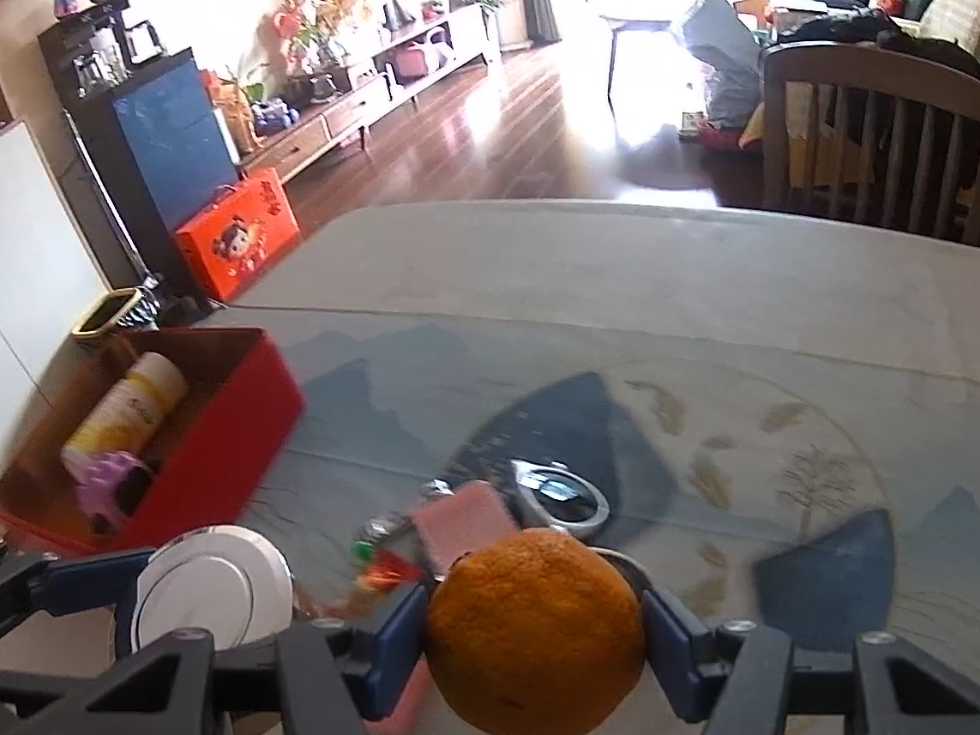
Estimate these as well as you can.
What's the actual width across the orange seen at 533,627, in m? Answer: approximately 0.043m
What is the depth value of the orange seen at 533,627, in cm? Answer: approximately 11.6cm
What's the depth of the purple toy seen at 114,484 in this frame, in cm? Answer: approximately 32.7cm
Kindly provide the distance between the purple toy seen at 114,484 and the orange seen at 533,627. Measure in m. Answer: approximately 0.332m
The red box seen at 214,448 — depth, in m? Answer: approximately 0.337m
